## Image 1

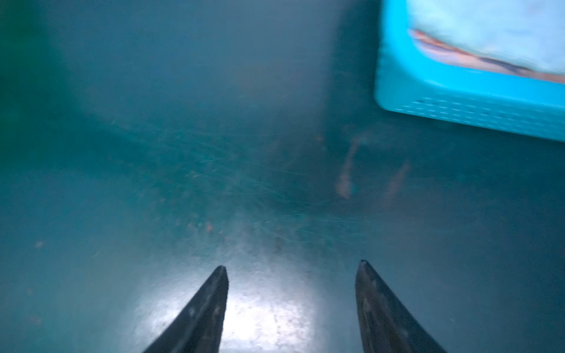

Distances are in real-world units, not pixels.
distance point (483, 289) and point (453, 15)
22.8 centimetres.
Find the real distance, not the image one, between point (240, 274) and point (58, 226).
18.3 centimetres.
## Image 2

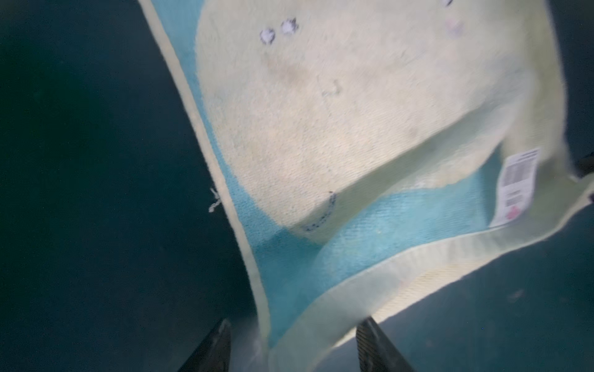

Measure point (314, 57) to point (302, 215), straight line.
8.8 centimetres.
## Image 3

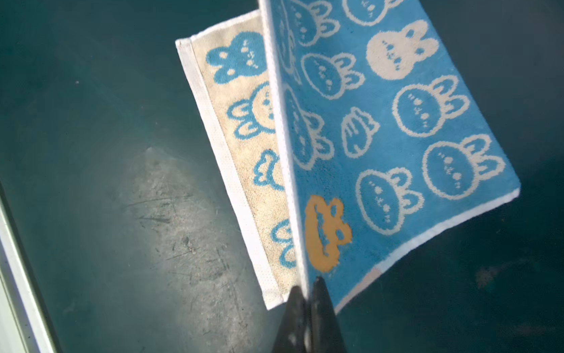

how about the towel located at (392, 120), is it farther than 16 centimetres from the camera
Yes.
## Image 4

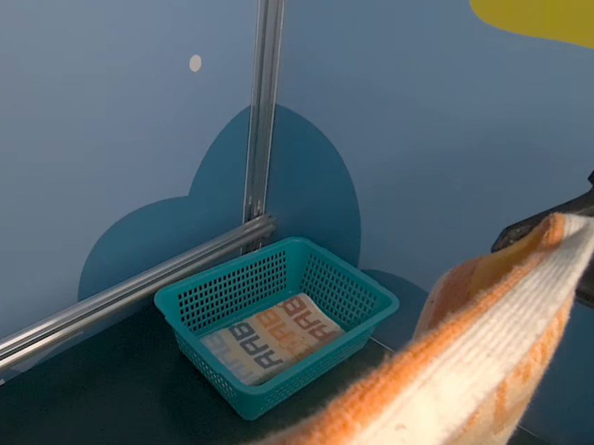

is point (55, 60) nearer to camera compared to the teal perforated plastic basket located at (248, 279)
Yes.
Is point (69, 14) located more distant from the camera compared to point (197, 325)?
No.
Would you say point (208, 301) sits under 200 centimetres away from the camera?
Yes.
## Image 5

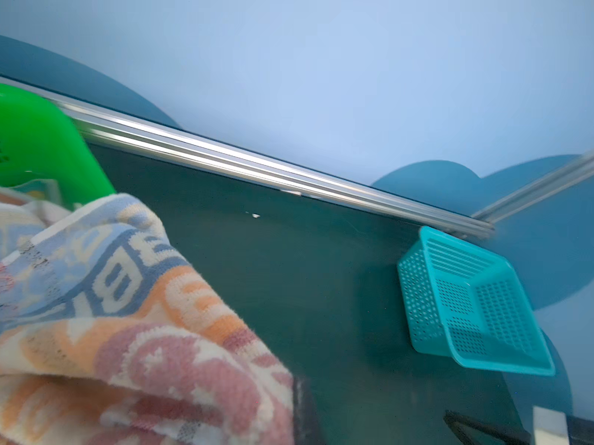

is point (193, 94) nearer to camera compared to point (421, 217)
Yes.
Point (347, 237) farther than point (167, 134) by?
18.3 centimetres.
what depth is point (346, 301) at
47.4 centimetres.
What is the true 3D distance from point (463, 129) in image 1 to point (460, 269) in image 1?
12.7 centimetres.
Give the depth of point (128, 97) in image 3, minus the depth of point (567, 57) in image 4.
-37.6 centimetres.
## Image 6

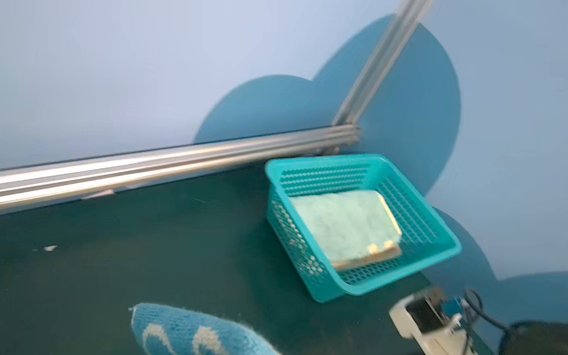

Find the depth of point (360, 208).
64.9 centimetres.
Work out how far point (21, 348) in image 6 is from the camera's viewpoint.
30.5 centimetres.
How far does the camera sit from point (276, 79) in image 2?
12.1 centimetres.
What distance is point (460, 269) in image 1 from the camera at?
18.2 centimetres.
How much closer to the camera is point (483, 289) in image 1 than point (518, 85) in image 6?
39.8 centimetres.
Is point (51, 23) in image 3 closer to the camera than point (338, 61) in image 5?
Yes.
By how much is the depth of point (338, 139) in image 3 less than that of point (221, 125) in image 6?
38.9 centimetres.
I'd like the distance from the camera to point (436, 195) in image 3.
19.2 centimetres.
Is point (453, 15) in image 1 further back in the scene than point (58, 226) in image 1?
No.
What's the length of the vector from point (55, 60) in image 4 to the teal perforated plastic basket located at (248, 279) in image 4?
44.4 centimetres.
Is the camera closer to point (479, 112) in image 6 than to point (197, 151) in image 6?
No.
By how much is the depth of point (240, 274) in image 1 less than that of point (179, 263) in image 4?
64.6 centimetres.
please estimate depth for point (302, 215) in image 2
12.5 centimetres.
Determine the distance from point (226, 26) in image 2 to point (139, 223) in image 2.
11.8 centimetres.
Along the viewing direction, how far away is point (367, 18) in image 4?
73.2 centimetres.
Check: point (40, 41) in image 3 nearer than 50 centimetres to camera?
Yes.
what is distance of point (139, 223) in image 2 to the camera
12.1 centimetres.
